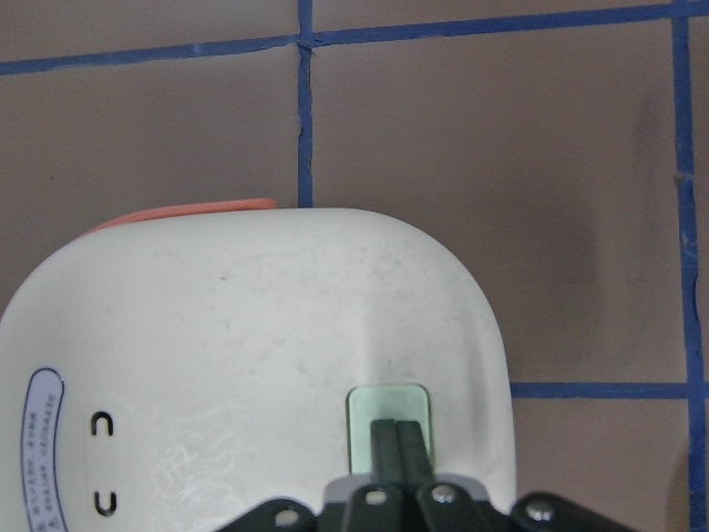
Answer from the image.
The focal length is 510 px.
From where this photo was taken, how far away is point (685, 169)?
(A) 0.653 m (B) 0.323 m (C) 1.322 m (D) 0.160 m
B
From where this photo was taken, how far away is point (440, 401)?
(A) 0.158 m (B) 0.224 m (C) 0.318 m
A
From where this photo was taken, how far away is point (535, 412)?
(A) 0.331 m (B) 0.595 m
A
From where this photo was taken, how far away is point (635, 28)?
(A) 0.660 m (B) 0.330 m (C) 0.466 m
B
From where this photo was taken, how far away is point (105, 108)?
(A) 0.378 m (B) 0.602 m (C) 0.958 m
A
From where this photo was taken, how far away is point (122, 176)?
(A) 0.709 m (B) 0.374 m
B
